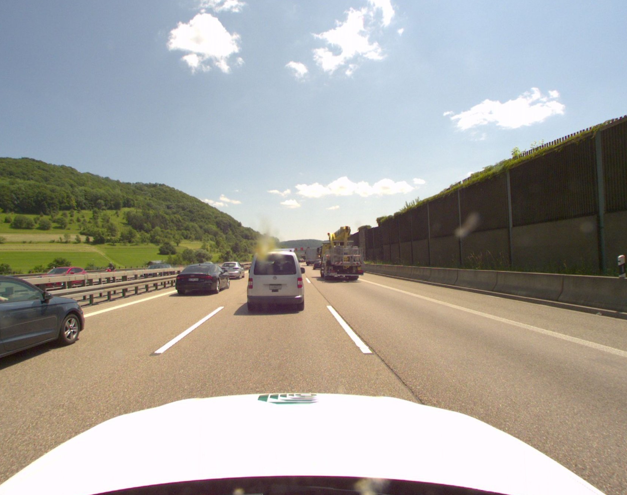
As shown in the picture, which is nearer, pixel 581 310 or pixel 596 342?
pixel 596 342

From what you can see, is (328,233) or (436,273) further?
(328,233)

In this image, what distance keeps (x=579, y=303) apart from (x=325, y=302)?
7.38 meters

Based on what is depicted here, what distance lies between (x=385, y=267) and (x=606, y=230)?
20.7 meters

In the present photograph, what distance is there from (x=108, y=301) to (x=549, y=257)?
17.8m

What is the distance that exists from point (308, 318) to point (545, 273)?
27.7 feet

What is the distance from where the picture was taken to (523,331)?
7.75 m

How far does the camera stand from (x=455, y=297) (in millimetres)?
14322

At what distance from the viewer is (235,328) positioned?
26.5 feet

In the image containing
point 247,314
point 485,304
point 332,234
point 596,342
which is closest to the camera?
point 596,342

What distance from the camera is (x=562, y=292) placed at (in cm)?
1175

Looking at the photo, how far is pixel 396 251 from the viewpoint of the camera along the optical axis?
36.8m

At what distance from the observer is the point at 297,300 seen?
1022 cm

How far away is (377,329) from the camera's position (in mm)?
7870

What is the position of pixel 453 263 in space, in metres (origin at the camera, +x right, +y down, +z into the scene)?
(8.75, 1.05, 23.83)

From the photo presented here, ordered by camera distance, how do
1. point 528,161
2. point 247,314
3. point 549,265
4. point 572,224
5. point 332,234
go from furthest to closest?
point 332,234, point 528,161, point 549,265, point 572,224, point 247,314

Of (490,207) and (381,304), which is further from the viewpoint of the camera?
(490,207)

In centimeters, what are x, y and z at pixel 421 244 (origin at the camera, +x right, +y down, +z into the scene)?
(836, -17, 2961)

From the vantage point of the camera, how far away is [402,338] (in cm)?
698

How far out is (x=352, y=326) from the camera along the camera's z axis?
8144mm

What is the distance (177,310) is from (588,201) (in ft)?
46.9

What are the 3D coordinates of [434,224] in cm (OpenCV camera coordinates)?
(846, -160, 2664)

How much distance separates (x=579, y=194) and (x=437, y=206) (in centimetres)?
1239
